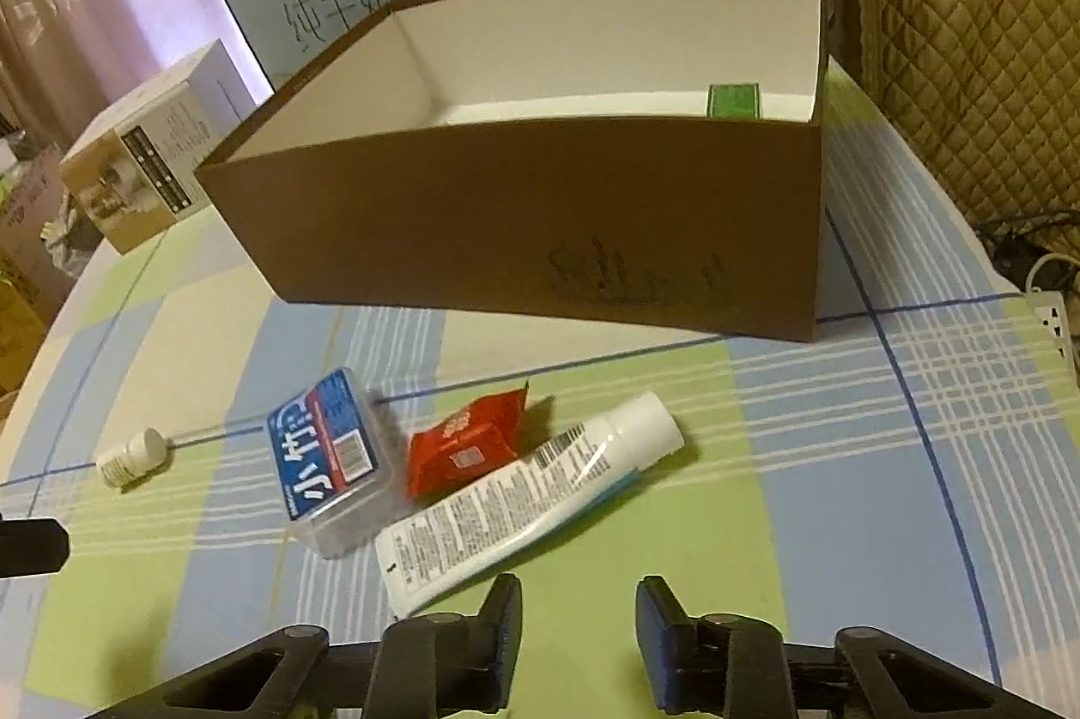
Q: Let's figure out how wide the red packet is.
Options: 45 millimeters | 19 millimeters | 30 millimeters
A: 30 millimeters
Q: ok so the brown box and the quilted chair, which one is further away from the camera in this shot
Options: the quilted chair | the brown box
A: the quilted chair
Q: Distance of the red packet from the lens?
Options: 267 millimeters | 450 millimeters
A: 267 millimeters
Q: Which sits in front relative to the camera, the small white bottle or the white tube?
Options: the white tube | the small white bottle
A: the white tube
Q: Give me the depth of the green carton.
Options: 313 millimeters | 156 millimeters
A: 313 millimeters
